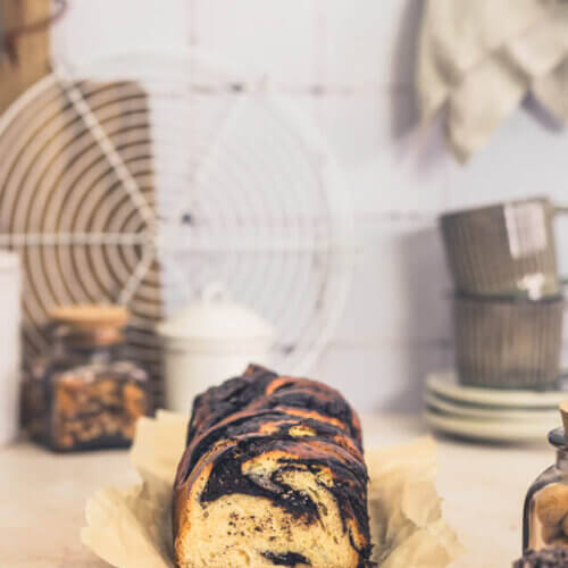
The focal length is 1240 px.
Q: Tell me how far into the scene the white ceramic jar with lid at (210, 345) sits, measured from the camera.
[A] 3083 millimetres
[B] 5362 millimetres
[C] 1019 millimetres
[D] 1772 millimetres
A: [C] 1019 millimetres
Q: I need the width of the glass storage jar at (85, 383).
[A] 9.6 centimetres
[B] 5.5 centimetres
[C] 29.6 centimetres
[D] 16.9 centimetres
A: [A] 9.6 centimetres
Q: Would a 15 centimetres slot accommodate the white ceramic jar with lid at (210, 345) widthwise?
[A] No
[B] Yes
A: [B] Yes
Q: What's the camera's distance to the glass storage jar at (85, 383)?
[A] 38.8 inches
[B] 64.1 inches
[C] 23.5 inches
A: [A] 38.8 inches
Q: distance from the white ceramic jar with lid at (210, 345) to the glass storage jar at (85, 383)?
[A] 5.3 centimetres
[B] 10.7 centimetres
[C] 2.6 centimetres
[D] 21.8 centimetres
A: [B] 10.7 centimetres
